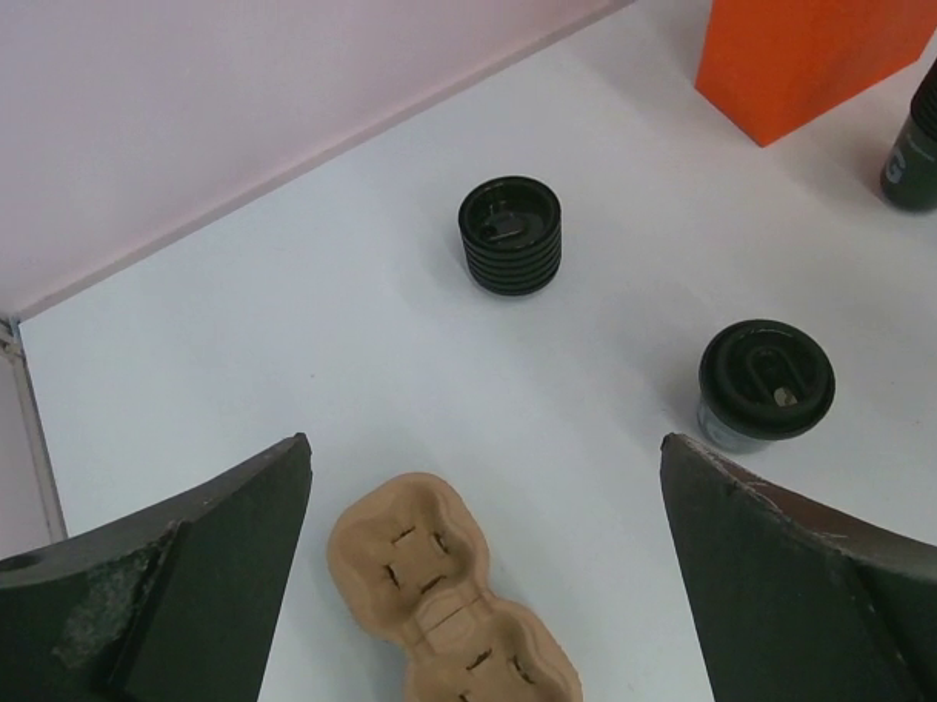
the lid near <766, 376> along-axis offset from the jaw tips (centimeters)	17.8
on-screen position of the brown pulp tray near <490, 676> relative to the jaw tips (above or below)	below
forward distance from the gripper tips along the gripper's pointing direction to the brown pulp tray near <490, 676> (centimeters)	2.3
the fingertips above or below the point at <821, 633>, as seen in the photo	above
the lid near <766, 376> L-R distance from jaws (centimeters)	right: 19.2
